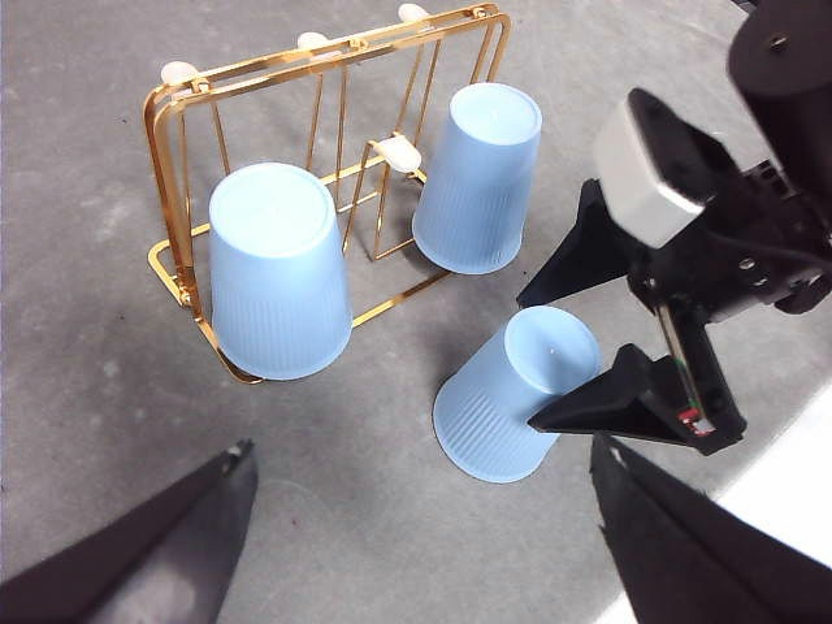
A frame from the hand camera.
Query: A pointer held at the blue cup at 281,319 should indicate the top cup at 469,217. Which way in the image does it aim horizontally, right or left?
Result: right
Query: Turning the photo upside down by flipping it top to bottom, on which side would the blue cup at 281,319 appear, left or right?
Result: left
